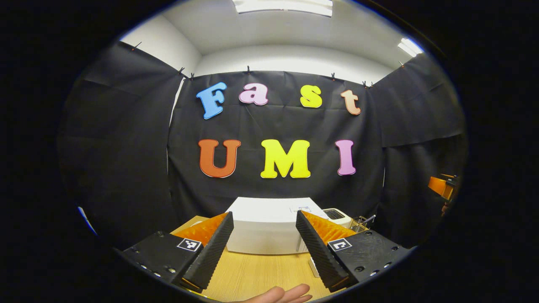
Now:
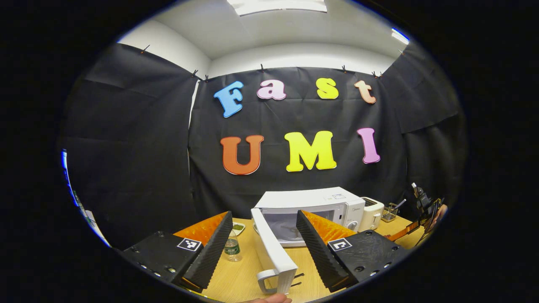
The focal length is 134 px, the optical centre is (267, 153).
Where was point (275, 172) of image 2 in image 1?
[249, 177]
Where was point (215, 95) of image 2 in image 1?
[198, 95]
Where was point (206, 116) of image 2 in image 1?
[187, 116]
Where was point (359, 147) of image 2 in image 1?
[335, 159]
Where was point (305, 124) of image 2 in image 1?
[283, 131]
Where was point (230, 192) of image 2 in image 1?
[205, 193]
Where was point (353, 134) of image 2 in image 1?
[331, 145]
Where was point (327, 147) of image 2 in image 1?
[303, 156]
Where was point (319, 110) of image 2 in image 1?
[299, 119]
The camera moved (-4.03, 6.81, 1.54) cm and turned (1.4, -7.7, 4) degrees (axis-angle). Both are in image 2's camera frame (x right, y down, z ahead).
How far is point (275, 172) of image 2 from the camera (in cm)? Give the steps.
Same point in image 1: (249, 177)
Lens distortion: small
Without the rotation = (249, 177) rotated by (-1.4, 7.7, -4) degrees = (269, 181)
Parallax in y = 181 - 172 = 9 px, too small to triangulate
Depth ~ 83.7 cm
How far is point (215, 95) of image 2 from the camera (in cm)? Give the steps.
Same point in image 1: (198, 95)
Lens distortion: too large to triangulate
Depth ~ 99.3 cm
